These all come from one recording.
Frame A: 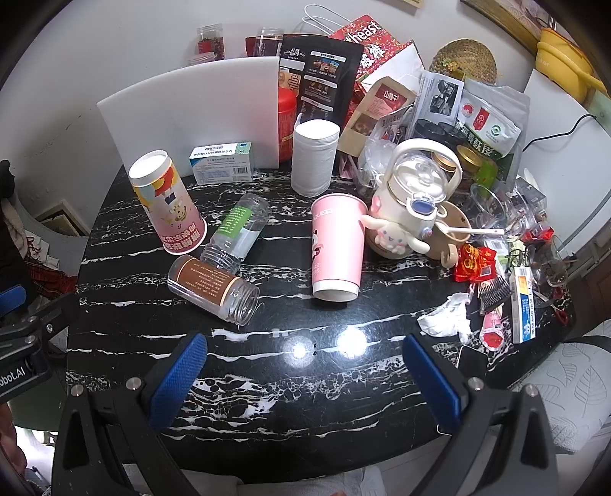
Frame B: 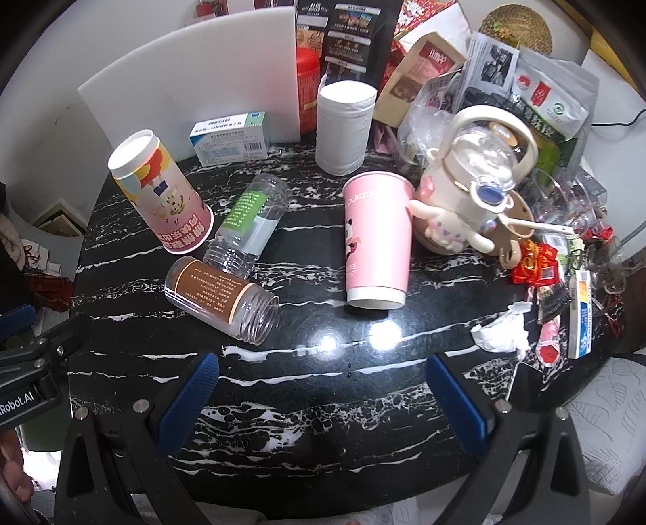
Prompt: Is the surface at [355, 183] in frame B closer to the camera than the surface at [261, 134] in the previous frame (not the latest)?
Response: Yep

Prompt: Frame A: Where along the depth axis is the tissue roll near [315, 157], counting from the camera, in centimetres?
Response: ~35.8cm

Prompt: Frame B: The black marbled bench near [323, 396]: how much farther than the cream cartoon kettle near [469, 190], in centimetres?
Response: ~5.5cm

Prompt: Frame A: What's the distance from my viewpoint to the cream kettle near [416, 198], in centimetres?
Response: ~25.1cm

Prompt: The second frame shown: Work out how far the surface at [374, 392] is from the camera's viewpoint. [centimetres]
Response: ~25.2cm

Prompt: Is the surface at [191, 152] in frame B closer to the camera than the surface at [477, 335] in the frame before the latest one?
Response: Nope

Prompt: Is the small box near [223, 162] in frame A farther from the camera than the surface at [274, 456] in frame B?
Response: Yep

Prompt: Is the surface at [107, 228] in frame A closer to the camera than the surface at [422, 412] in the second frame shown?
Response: Nope

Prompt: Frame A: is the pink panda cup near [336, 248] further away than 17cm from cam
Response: Yep

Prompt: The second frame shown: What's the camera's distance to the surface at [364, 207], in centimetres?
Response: ~25.2cm

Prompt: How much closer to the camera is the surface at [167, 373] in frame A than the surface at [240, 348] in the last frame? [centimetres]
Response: 19.6cm

